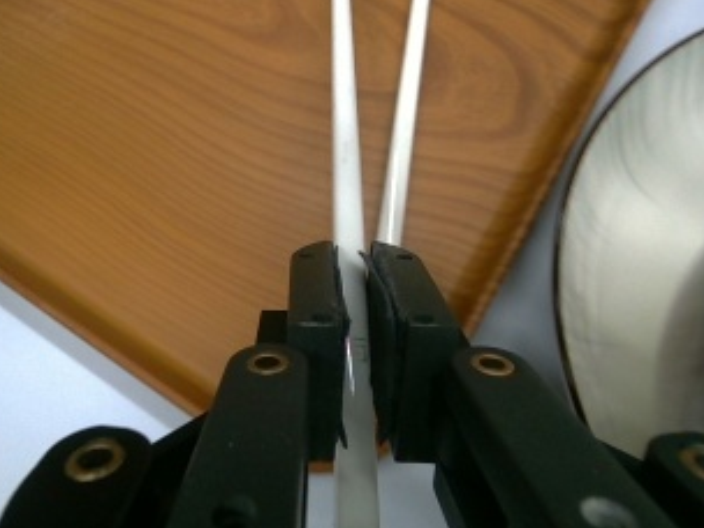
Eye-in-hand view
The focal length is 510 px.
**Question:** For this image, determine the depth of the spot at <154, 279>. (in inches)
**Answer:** The spot at <154, 279> sits about 5.6 in away.

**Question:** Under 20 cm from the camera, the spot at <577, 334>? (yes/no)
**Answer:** yes

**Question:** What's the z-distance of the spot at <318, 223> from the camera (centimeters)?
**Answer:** 14.9 cm from the camera.

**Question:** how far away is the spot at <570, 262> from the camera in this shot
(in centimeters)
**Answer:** 12.1 cm from the camera.

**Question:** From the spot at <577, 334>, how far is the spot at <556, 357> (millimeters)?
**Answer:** Estimated: 23 mm.

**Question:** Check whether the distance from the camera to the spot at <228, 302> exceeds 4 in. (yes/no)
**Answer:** yes

